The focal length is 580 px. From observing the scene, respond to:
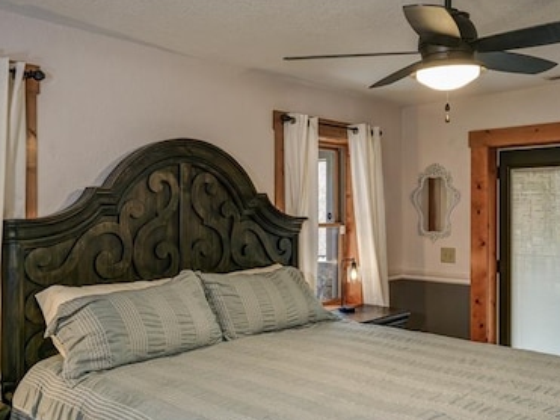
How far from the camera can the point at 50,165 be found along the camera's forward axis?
297 centimetres

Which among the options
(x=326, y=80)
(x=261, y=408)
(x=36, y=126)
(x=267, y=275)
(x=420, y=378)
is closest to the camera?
(x=261, y=408)

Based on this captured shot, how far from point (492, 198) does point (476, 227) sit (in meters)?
0.27

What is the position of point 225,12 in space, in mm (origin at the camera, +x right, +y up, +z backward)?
(-264, 951, -2851)

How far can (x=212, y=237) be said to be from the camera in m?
3.56

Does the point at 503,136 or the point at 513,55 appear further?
the point at 503,136

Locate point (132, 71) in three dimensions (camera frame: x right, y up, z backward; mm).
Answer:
(-845, 786, -3337)

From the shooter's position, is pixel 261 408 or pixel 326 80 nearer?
pixel 261 408

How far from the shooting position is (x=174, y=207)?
3.36m

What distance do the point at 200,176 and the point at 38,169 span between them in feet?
3.11

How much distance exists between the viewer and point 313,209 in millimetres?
4260

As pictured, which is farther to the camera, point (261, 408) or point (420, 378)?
point (420, 378)

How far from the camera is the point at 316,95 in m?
4.51

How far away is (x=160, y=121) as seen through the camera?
349 cm

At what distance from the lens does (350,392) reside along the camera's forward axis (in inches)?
84.7

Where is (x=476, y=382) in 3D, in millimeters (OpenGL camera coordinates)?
(769, -679, -2286)

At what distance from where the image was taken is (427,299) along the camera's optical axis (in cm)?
518

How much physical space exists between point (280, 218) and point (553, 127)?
2253mm

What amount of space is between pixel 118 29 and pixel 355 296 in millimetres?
2790

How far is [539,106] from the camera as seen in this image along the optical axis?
4.61m

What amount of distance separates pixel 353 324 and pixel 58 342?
172cm

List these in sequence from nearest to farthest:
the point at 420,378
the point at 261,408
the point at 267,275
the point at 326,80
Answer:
the point at 261,408, the point at 420,378, the point at 267,275, the point at 326,80

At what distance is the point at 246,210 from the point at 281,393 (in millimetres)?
1782
